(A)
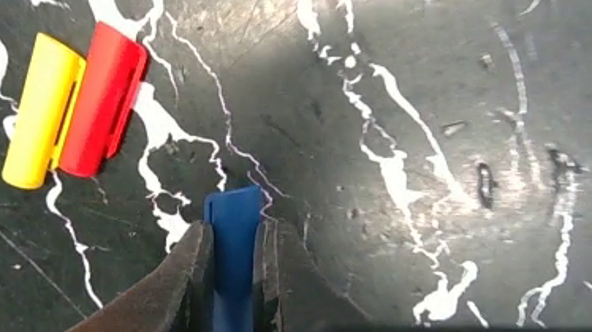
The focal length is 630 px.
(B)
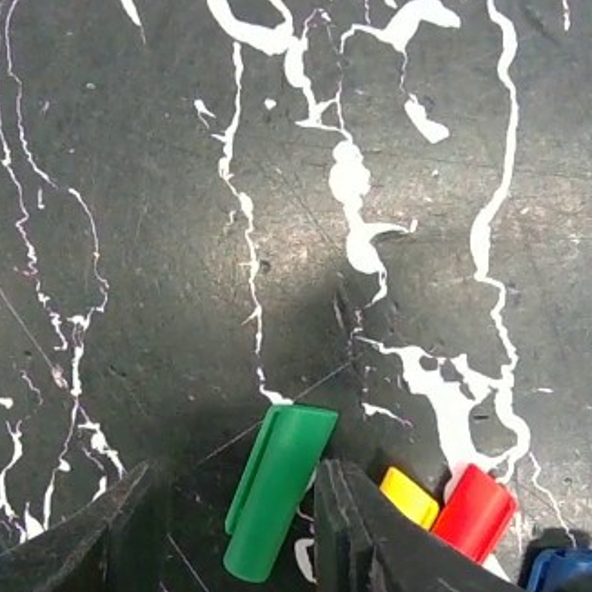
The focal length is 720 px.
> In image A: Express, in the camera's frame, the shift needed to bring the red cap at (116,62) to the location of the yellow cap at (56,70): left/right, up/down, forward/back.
left: 17 mm, down: 2 mm, forward: 2 mm
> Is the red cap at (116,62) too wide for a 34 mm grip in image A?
no
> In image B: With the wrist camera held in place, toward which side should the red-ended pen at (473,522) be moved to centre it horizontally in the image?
left
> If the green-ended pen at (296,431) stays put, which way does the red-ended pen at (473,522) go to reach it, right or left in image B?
left
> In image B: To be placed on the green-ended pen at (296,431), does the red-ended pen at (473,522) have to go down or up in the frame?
up
